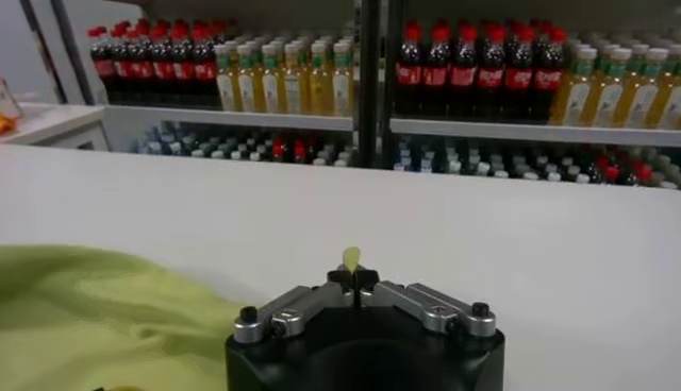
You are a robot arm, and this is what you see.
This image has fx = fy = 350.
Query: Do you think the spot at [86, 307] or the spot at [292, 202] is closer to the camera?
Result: spot at [86, 307]
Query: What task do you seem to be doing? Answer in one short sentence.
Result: I seem to be handling a yellow-green cloth on a white counter.
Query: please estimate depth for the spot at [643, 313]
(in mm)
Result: 304
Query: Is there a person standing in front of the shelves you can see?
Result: No, nobody is visible.
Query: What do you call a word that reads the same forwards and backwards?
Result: A palindrome
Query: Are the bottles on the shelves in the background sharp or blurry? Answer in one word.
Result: Blurry
